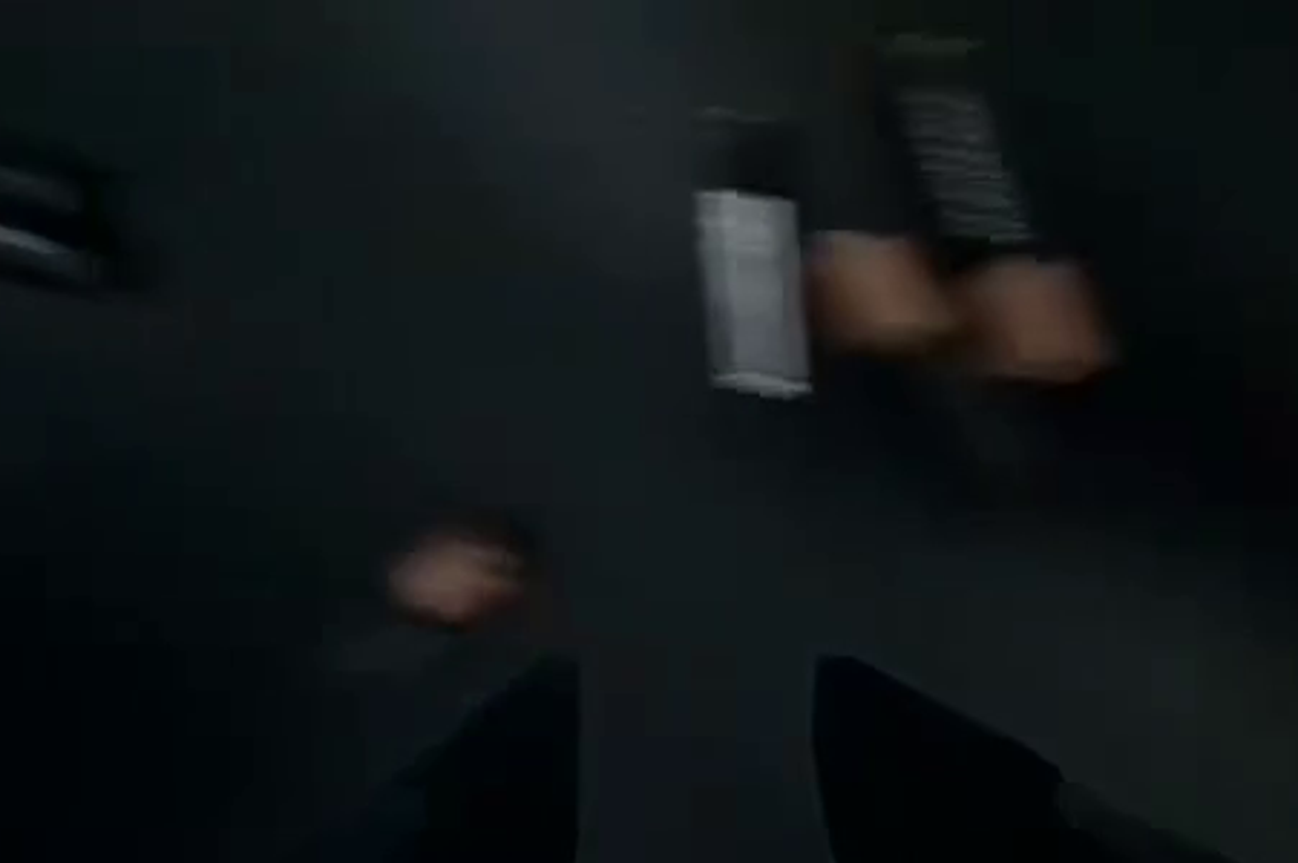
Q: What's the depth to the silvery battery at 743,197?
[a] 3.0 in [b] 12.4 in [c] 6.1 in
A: c
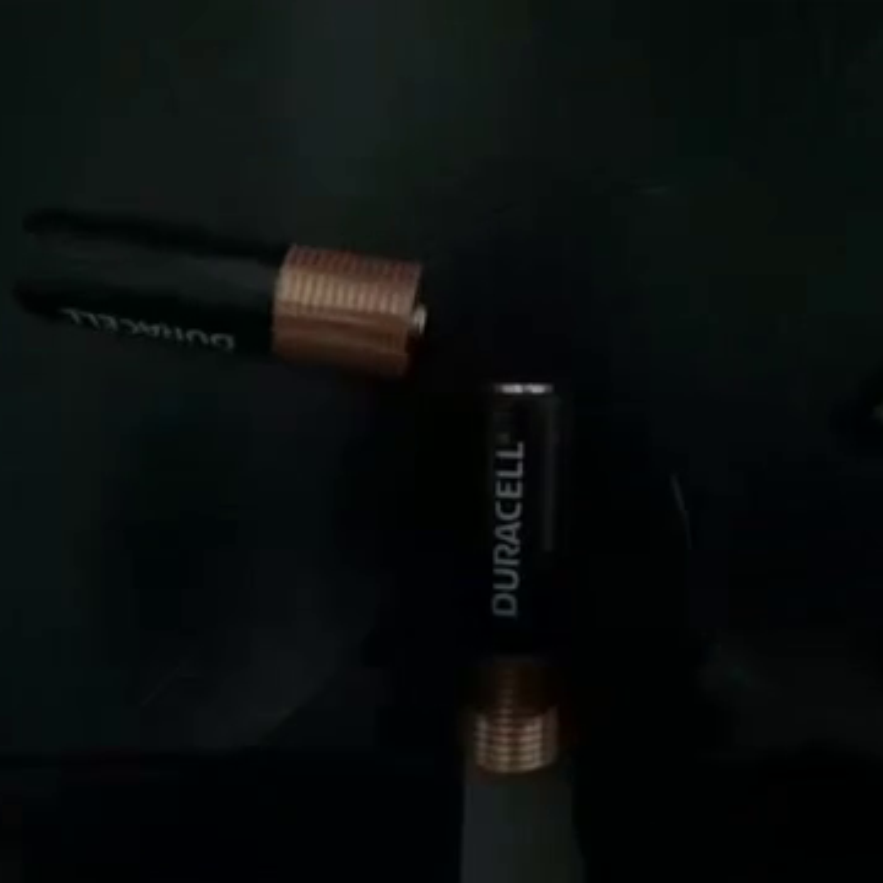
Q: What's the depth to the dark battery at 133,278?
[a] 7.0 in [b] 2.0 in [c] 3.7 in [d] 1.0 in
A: c
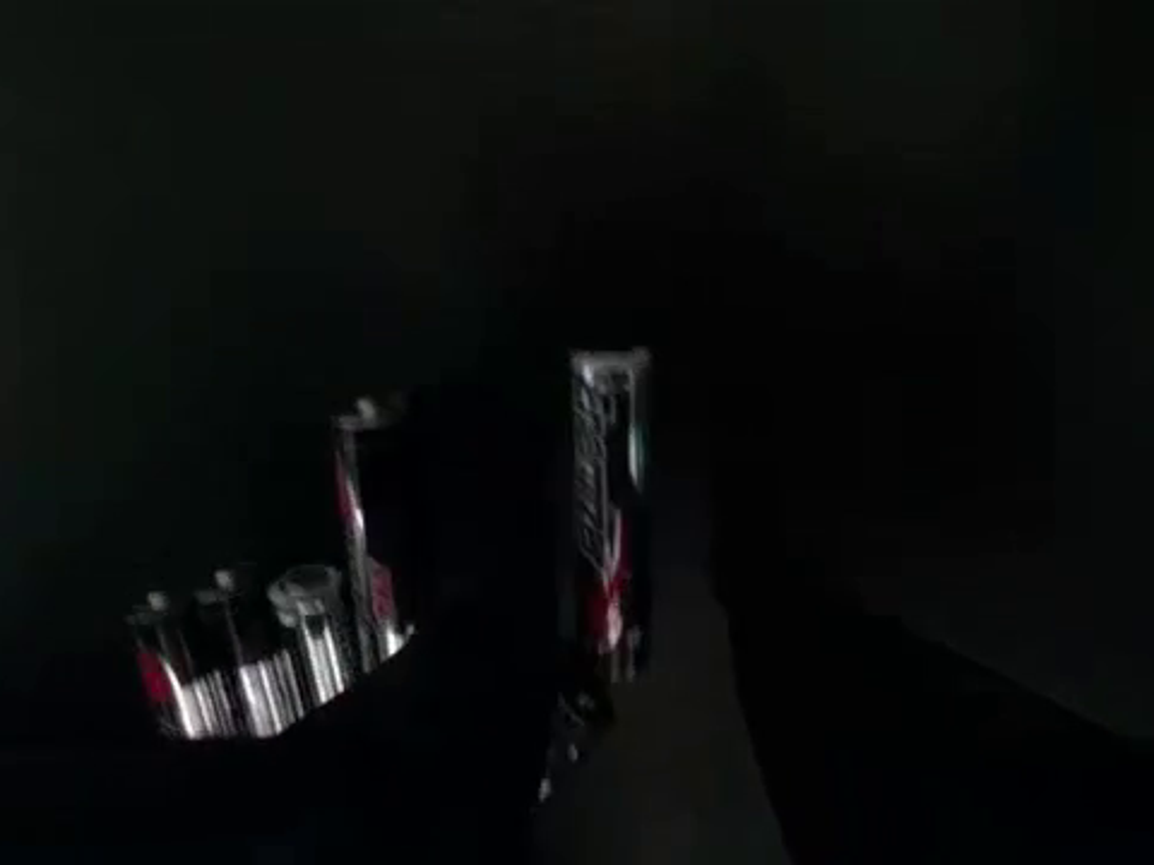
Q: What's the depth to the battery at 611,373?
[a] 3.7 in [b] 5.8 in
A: a
